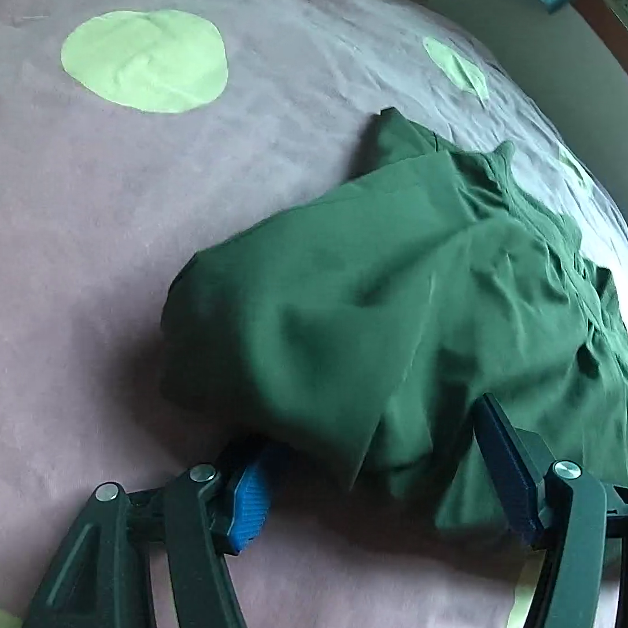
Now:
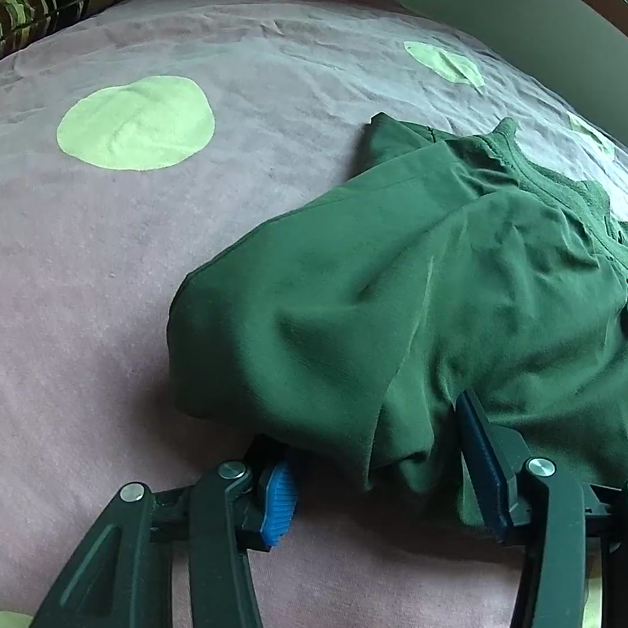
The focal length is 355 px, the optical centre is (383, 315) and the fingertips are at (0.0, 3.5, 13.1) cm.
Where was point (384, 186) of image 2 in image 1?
[393, 189]
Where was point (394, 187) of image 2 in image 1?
[401, 192]
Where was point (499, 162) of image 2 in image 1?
[496, 184]
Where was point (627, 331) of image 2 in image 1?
[583, 365]
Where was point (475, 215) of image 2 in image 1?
[477, 238]
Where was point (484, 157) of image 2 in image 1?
[483, 176]
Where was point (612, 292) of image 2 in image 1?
[578, 327]
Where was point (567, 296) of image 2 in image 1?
[543, 326]
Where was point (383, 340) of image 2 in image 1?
[389, 349]
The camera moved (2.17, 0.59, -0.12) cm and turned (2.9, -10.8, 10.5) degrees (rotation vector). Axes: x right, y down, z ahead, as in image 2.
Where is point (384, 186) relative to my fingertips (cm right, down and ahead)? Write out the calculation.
In image 1: (393, 189)
Lens distortion: small
Without the rotation = (393, 189) rotated by (-2.9, 10.8, -10.5) degrees = (438, 201)
Parallax in x = 438 - 384 = 54 px
Pixels from centre = 438 - 383 = 55 px
Depth = (focal length * move right - pixels from centre * move ahead) / parallax = (355 * 2.17 - 55 * (-0.12)) / 54 = (770.35 - (-6.6)) / 54 = 776.95 / 54 = 14.4 cm
Right of the camera ~ 0.0 cm
Down from the camera ~ -5.5 cm
From the fingertips = (right, down, depth) - fingertips = (0.0, -5.5, 14.4) - (0.0, 3.5, 13.1) = (0.0, -9.0, 1.3) cm
Is that point where the fingertips would close? no
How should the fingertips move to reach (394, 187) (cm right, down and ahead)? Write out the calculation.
In image 1: (401, 192)
Lens distortion: small
Without the rotation = (401, 192) rotated by (-2.9, 10.8, -10.5) degrees = (447, 202)
Parallax in x = 447 - 394 = 53 px
Pixels from centre = 447 - 383 = 64 px
Depth = (focal length * move right - pixels from centre * move ahead) / parallax = (355 * 2.17 - 64 * (-0.12)) / 53 = (770.35 - (-7.68)) / 53 = 778.03 / 53 = 14.7 cm
Right of the camera ~ 0.4 cm
Down from the camera ~ -5.6 cm
From the fingertips = (right, down, depth) - fingertips = (0.4, -5.6, 14.7) - (0.0, 3.5, 13.1) = (0.4, -9.1, 1.6) cm
Is that point where the fingertips would close? no
